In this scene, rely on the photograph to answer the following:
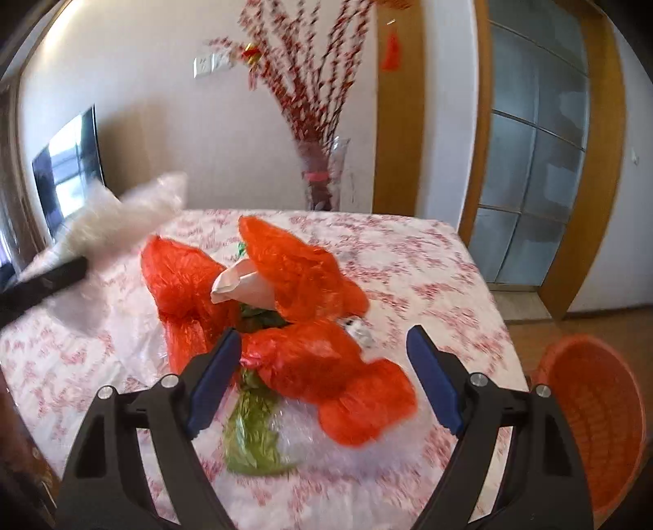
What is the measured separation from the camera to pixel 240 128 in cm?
80.0

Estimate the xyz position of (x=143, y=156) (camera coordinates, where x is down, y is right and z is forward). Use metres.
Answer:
(-0.524, -0.865, 0.878)

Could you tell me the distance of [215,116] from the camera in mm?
773

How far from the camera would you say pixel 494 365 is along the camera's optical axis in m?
0.20

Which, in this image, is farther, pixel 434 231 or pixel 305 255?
pixel 434 231

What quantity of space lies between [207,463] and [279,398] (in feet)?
0.28

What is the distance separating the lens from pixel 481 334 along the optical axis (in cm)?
23.6

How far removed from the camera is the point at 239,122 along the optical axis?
2.579ft

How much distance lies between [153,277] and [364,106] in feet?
2.58

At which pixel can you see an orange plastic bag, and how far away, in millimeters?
(302,302), 206 millimeters

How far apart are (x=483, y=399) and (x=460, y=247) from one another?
39.0 centimetres

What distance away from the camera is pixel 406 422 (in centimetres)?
16.7

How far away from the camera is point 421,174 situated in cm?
81.2

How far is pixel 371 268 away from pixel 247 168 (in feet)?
2.50

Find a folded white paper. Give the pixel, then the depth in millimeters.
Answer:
(245,285), 189 millimeters

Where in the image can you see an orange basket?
[592, 416]

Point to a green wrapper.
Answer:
[253,432]

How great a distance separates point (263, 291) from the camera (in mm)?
198

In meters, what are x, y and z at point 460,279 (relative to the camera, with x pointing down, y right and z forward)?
(0.019, 0.193, 0.321)

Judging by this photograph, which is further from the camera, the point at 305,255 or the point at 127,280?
the point at 127,280

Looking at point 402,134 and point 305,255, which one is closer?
point 305,255
